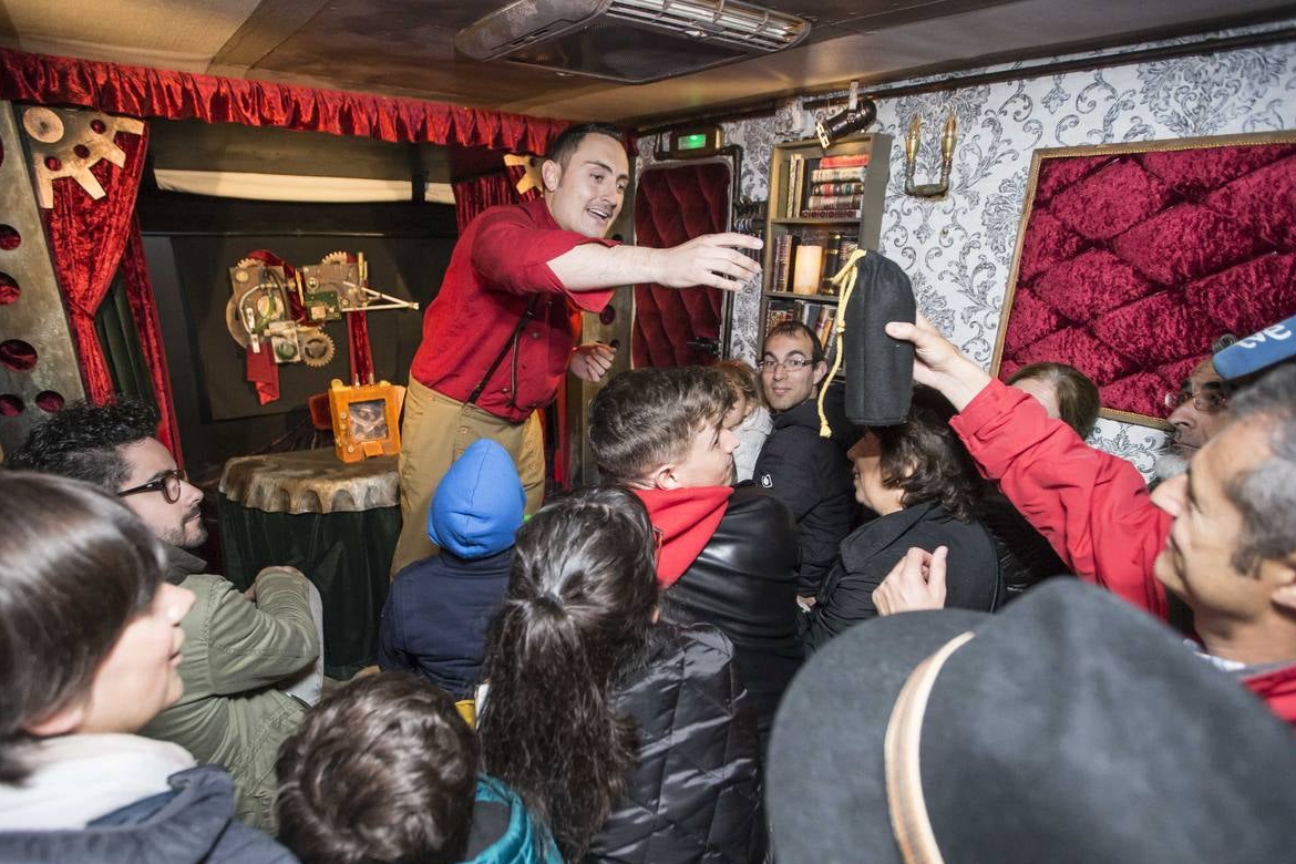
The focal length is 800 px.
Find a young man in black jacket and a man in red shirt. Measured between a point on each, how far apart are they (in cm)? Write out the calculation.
Young man in black jacket: at (706, 521), depth: about 128.0 cm
Man in red shirt: at (530, 317), depth: about 203.8 cm
Gap across the image: about 62.1 cm
Depth gap = 203.8 - 128.0 = 75.8 cm
Distance = sqrt(gap across the image^2 + depth gap^2) = sqrt(62.1^2 + 75.8^2) = 98.0 cm
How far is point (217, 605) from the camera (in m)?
1.177
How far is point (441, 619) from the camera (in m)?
1.451
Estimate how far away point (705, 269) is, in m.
1.282
